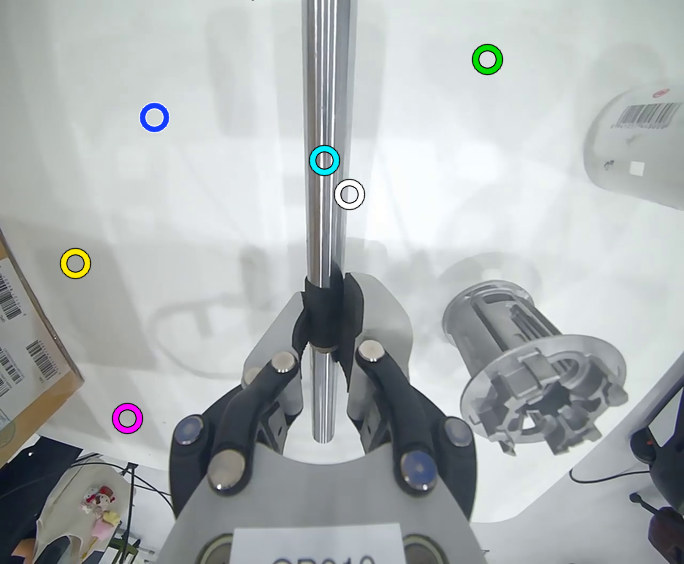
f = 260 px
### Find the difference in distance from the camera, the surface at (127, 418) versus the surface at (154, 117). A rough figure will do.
Close to 131 mm.

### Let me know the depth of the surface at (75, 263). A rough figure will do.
155 mm from the camera.

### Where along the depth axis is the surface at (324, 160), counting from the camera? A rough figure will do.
I'd say 86 mm.

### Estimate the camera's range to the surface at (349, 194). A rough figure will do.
Approximately 116 mm.

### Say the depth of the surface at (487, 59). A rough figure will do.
Maybe 85 mm.

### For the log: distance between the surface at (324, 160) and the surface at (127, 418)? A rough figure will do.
Somewhere around 297 mm.

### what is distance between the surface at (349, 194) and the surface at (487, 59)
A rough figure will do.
~71 mm

